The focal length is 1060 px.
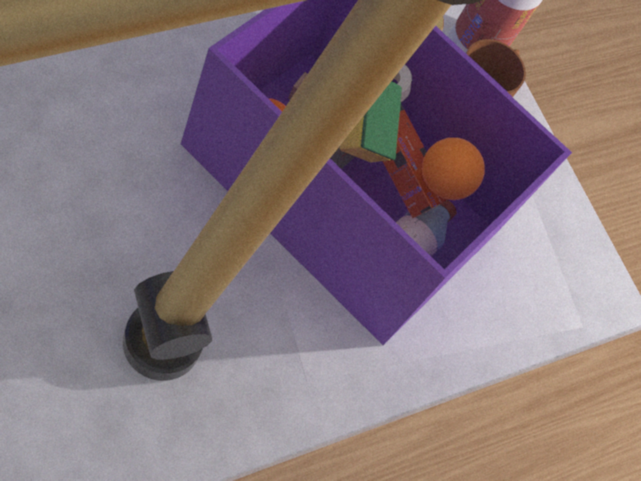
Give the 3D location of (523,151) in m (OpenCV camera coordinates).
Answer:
(0.259, -0.113, 1.353)

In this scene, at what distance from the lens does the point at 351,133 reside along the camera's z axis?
126.4 cm

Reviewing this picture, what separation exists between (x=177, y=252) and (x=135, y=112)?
211 mm

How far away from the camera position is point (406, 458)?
224.3 cm

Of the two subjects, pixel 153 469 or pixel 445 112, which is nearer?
pixel 153 469

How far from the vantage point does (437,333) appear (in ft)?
4.588

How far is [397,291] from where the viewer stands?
49.79 inches

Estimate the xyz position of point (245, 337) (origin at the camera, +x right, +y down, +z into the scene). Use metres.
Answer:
(-0.093, 0.120, 1.325)

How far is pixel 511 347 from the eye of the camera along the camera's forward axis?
141.9 centimetres

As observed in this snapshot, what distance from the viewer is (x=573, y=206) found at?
1.549m

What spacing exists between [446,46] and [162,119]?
39.2 centimetres

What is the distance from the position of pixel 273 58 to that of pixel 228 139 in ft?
0.537

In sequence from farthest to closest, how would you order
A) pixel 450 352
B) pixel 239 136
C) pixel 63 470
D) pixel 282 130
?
pixel 450 352, pixel 239 136, pixel 63 470, pixel 282 130

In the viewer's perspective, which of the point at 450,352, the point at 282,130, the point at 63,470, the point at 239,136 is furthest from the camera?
the point at 450,352

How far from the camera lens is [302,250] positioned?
4.476ft

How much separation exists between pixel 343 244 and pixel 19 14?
697 mm

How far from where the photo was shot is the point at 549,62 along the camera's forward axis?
2836mm

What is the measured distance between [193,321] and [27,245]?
273 millimetres

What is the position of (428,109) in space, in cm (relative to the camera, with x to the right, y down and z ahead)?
(14.5, -17.7, 143.2)

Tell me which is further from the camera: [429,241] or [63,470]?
[429,241]

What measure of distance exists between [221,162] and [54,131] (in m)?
0.222

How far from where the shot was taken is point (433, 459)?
2.258m

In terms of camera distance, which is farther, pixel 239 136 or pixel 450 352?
pixel 450 352
